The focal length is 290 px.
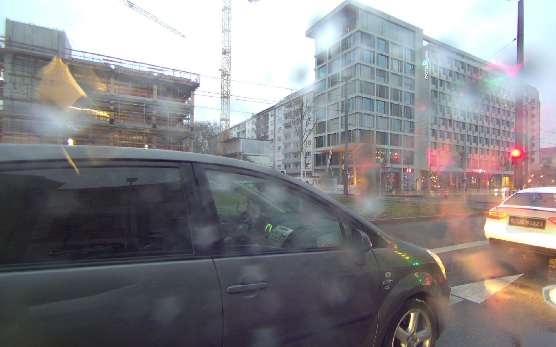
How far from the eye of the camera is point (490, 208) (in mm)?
5683

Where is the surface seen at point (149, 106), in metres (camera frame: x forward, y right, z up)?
(40.64, -18.60, 9.46)

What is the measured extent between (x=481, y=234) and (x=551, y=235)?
1.08m

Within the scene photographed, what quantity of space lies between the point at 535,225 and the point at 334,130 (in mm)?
57158

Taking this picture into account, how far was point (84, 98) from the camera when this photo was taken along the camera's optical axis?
121 ft

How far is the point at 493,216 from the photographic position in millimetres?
5604

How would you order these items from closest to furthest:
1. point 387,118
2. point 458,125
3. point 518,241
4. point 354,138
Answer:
point 518,241, point 354,138, point 387,118, point 458,125

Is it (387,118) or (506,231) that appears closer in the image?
(506,231)

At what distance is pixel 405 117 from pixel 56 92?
2427 inches

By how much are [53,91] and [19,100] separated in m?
3.56

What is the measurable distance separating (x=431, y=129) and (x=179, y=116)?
176 feet

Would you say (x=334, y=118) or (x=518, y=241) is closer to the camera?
(x=518, y=241)

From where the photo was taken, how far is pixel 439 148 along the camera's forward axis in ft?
215

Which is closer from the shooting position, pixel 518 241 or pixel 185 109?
pixel 518 241

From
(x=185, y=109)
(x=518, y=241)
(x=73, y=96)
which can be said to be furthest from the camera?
(x=185, y=109)

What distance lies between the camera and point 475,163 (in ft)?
240

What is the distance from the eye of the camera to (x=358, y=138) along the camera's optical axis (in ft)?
182

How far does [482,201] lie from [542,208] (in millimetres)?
930

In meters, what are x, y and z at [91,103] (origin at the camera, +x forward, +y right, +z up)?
(42.67, -28.24, 10.43)

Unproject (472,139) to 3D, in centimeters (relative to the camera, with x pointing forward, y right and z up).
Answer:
(7339, 4961, 896)

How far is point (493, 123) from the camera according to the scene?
77.7 m

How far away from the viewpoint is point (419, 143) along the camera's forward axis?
6423 cm

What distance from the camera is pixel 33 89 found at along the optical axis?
115ft
